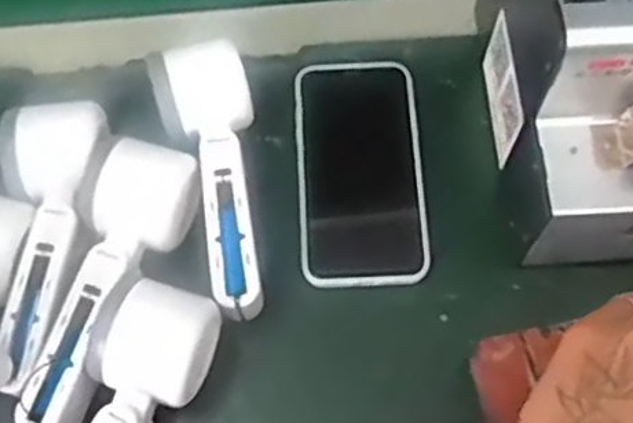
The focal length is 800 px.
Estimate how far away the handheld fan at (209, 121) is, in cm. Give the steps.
Opposite edges: (179, 47), (255, 316)
True size across the line of sight ≈ 16.2 cm
Size in the image = √((255 − 179)² + (316 − 47)²) = 280 px
Distance = focal length × true size / size in the image = 800 × 16.2 / 280 = 46.3 cm
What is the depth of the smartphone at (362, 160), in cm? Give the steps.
Opposite edges: (356, 62), (367, 286)
True size across the line of sight ≈ 13.7 cm
Size in the image = √((367 − 356)² + (286 − 62)²) = 224 px
Distance = focal length × true size / size in the image = 800 × 13.7 / 224 = 48.9 cm
